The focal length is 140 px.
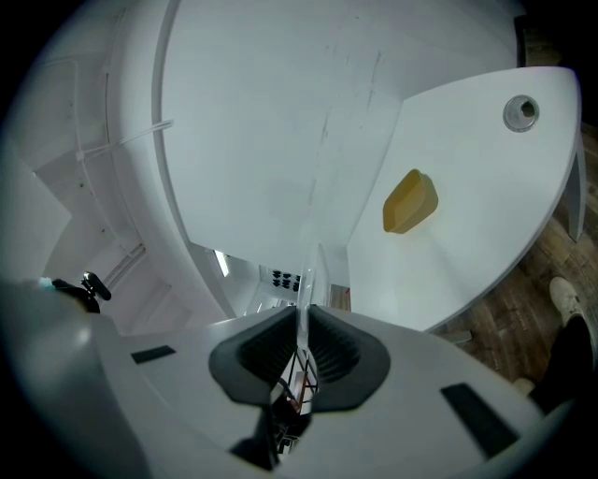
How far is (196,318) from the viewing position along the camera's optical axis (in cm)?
282.9

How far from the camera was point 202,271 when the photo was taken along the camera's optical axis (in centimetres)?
141.8

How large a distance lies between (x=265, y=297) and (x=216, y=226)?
3.526 meters

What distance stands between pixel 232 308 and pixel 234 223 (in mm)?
2195

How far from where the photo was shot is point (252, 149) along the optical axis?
59.5 cm

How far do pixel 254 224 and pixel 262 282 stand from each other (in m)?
3.410

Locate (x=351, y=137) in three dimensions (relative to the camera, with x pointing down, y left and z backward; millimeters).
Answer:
(-416, -212, -495)

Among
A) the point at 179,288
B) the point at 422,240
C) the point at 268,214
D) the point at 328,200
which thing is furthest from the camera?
the point at 179,288

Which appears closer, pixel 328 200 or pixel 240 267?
pixel 328 200

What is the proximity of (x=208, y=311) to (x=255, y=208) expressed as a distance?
2.756 meters

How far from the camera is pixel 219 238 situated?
1.026 m

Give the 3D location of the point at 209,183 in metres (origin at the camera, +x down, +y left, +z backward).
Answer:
(-0.333, 0.556, -0.748)

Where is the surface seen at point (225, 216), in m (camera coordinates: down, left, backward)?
(-0.146, 0.504, -0.881)

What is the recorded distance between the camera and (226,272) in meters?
3.217

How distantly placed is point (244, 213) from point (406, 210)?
0.822 meters

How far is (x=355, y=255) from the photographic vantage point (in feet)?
2.187

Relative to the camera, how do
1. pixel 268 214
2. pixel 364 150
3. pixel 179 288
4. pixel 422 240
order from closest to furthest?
pixel 422 240 < pixel 364 150 < pixel 268 214 < pixel 179 288

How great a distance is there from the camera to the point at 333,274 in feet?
3.382

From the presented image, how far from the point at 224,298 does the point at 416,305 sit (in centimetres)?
248.2

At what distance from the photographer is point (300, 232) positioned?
847 millimetres

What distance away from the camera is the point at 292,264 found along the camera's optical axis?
1036 mm

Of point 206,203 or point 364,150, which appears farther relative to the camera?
point 206,203

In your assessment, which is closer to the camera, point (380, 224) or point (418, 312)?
point (418, 312)
